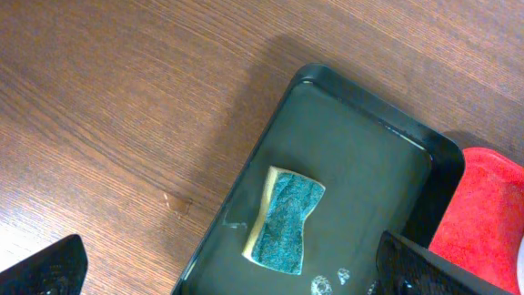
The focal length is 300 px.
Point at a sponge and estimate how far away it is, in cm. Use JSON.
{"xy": [292, 192], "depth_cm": 27.8}
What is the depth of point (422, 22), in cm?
33.8
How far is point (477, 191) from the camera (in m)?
0.320
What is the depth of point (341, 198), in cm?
30.7
